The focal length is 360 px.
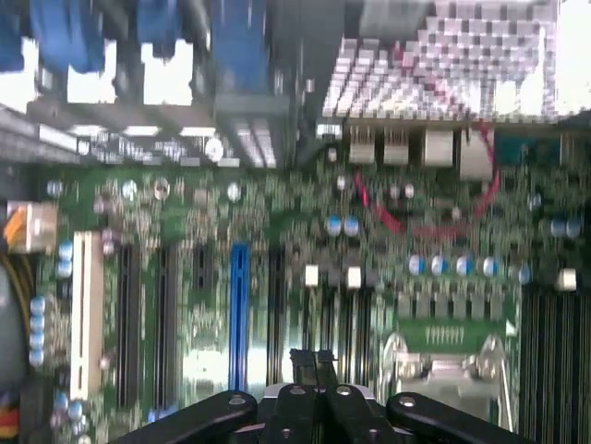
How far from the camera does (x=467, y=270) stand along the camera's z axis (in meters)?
0.203

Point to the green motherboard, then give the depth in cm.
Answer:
(277, 231), 20.4 cm

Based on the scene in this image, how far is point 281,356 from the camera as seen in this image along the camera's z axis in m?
0.202

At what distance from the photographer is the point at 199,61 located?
0.091 m

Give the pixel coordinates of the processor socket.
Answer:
[443, 365]

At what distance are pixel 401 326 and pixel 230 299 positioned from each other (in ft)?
0.319

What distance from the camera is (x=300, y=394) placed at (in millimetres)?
99

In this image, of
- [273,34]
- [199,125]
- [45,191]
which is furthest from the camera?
[45,191]

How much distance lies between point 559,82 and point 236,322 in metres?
0.176

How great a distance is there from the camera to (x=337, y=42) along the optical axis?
93 mm

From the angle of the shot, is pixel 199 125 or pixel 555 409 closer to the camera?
pixel 199 125

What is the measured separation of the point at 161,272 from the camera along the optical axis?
0.201m

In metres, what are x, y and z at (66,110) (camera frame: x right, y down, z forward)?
(-0.070, -0.035, 0.110)

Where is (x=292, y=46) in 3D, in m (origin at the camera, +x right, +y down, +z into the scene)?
(-0.001, -0.044, 0.090)

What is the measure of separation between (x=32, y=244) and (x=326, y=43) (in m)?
0.177

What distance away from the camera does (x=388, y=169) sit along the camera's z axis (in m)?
0.203

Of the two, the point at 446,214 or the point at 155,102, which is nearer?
the point at 155,102

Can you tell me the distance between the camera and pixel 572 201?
0.207 metres

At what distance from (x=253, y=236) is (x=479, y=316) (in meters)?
0.133
